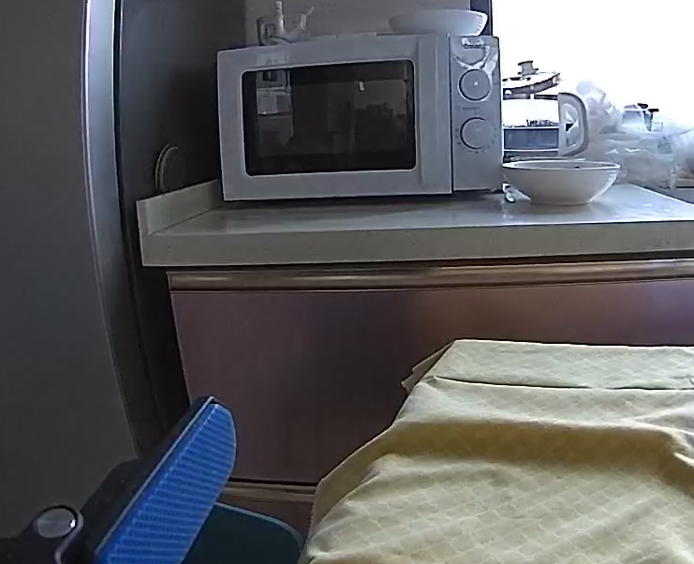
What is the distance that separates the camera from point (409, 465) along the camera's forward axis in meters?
0.347

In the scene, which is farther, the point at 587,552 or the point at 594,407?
the point at 594,407

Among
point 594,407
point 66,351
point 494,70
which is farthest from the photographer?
point 494,70

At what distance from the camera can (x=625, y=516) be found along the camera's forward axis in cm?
26.9

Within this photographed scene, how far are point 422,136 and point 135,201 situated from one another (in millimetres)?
425

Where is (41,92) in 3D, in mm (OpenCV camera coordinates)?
(-389, -218, 617)

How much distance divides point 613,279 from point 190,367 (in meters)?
0.575

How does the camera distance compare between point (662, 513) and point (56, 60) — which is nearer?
point (662, 513)

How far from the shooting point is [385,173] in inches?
33.98

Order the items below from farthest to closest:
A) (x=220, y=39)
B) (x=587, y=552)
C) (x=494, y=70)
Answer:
1. (x=220, y=39)
2. (x=494, y=70)
3. (x=587, y=552)

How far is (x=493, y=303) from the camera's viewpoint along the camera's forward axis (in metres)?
0.693

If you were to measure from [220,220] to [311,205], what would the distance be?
0.497ft

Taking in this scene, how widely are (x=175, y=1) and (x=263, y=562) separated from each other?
81.0cm

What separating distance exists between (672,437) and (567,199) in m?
0.547

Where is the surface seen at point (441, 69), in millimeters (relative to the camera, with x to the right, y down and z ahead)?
(133, -312, 802)

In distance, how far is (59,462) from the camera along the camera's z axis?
2.472ft

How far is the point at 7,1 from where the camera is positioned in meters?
0.595

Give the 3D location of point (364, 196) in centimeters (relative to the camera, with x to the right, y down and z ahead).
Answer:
(2.6, -13.1, 88.2)

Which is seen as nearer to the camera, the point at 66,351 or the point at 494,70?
the point at 66,351

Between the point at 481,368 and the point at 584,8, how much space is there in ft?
3.622

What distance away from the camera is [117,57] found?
67.6 centimetres

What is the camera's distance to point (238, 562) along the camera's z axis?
0.394 metres

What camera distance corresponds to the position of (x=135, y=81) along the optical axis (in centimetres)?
72.9
